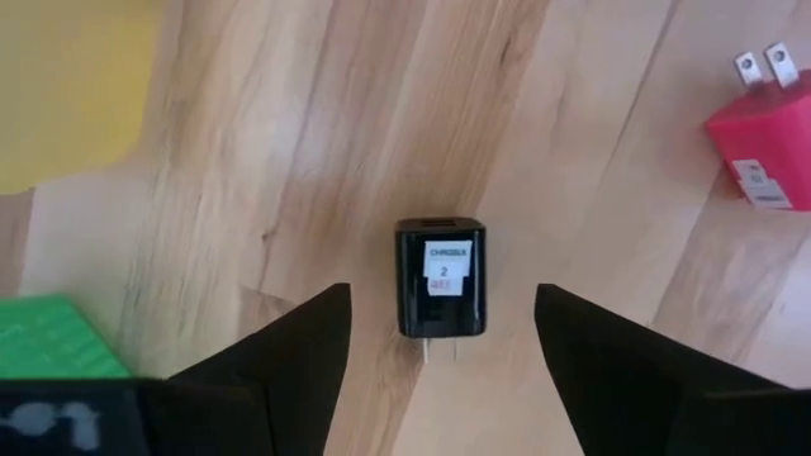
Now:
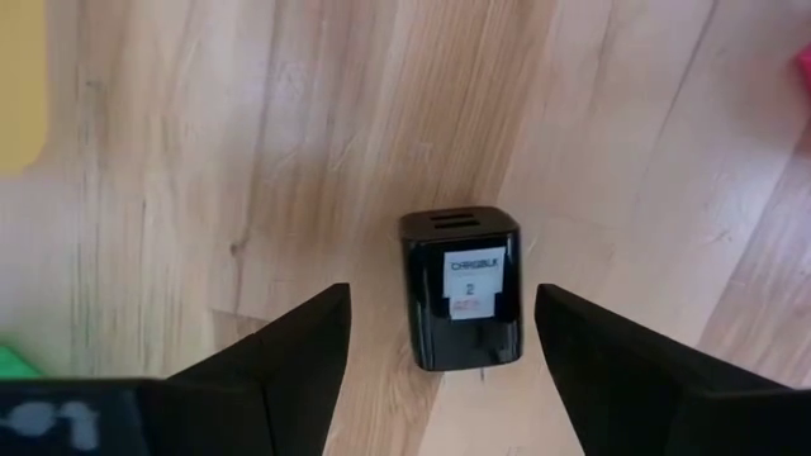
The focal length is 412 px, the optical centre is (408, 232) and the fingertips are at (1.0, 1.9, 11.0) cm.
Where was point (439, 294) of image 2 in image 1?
[420, 274]
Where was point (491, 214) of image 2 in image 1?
[466, 221]
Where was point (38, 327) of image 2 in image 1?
[98, 289]
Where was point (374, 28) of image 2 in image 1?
[390, 78]
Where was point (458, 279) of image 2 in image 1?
[435, 262]
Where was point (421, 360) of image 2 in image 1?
[404, 328]
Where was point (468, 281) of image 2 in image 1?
[443, 265]
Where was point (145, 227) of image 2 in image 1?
[198, 213]
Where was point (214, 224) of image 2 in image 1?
[252, 215]
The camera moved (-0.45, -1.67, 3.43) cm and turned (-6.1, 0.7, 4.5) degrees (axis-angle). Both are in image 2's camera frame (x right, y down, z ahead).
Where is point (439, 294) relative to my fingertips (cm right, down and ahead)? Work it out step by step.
Match in image 1: (420, 274)
Lens distortion: small
Corrected for the turn = (420, 274) rotated by (6.1, -0.7, -4.5) degrees = (416, 229)
Shift in y = 229 - 294 = -65 px
Pixels from centre = 229 - 232 = -3 px
Depth = (focal length · move down - pixels from centre · move ahead) / shift = (412 · (-1.67) - (-3) · 3.43) / (-65) = (-688.04 - (-10.29)) / (-65) = -677.75 / (-65) = 10.4 cm
Right of the camera = (x - centre x) · depth / focal length = (439 - 408) · 10.4 / 412 = 0.8 cm
Down from the camera = (y - centre y) · depth / focal length = (294 - 232) · 10.4 / 412 = 1.6 cm
Offset = (right, down, depth) - fingertips = (0.8, 1.6, 10.4) - (1.0, 1.9, 11.0) = (-0.2, -0.3, -0.6) cm
Between the fingers? yes
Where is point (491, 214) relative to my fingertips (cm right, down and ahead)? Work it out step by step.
Match in image 1: (466, 221)
Lens distortion: small
Corrected for the turn = (466, 221) rotated by (6.1, -0.7, -4.5) degrees = (459, 173)
Shift in y = 173 - 214 = -41 px
Pixels from centre = 173 - 232 = -59 px
Depth = (focal length · move down - pixels from centre · move ahead) / shift = (412 · (-1.67) - (-59) · 3.43) / (-41) = (-688.04 - (-202.37)) / (-41) = -485.67 / (-41) = 11.8 cm
Right of the camera = (x - centre x) · depth / focal length = (491 - 408) · 11.8 / 412 = 2.4 cm
Down from the camera = (y - centre y) · depth / focal length = (214 - 232) · 11.8 / 412 = -0.5 cm
Offset = (right, down, depth) - fingertips = (2.4, -0.5, 11.8) - (1.0, 1.9, 11.0) = (1.4, -2.4, 0.8) cm
Between the fingers? no
